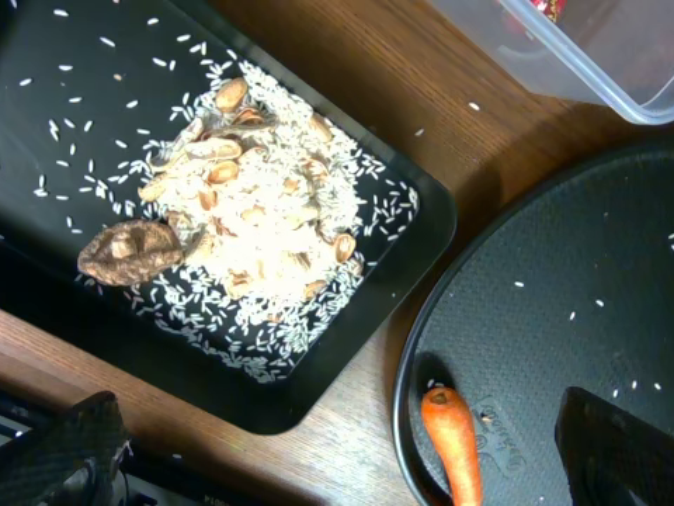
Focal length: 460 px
wrist frame vert delta from the gripper axis to the carrot located at 447,416: Down by 16.8 cm
remaining stroke from the jaw tips to the carrot located at 447,416: 16.3 cm
hand lateral shift for the shallow black tray located at 16,271: Left by 18.5 cm
